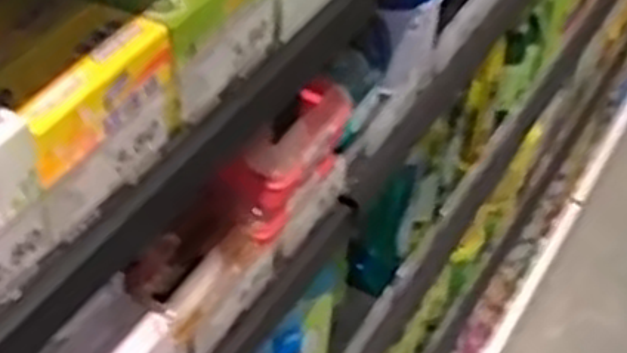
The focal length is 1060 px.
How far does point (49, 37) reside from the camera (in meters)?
0.50

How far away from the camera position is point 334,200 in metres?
0.80

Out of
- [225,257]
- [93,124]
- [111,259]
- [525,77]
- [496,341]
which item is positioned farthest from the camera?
[496,341]

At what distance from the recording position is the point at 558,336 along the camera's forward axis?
82.23 inches

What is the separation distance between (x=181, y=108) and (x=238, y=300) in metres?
0.22

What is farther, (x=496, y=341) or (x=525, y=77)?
(x=496, y=341)

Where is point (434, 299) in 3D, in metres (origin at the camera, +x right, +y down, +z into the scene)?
(0.157, 0.161, 1.393)

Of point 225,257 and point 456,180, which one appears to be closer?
point 225,257

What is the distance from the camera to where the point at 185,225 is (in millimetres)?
706

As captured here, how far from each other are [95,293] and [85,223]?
0.15 m

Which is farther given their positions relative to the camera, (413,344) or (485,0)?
(413,344)

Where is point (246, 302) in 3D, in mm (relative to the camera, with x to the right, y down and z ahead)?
(-46, 87, 726)

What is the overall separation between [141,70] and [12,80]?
0.212ft

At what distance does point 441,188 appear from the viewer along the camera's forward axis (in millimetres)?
1165

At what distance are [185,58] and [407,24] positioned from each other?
0.39 metres

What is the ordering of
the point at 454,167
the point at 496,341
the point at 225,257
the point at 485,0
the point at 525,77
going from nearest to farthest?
the point at 225,257, the point at 485,0, the point at 454,167, the point at 525,77, the point at 496,341

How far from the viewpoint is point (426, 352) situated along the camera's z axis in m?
1.44

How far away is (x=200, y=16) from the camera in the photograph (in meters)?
0.54

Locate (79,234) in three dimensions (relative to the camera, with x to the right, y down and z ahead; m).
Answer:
(-0.109, 0.027, 0.486)

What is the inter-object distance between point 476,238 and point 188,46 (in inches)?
39.37

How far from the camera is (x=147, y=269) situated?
0.69 metres

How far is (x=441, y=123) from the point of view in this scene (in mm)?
1075

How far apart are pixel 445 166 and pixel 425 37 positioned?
29.5 cm
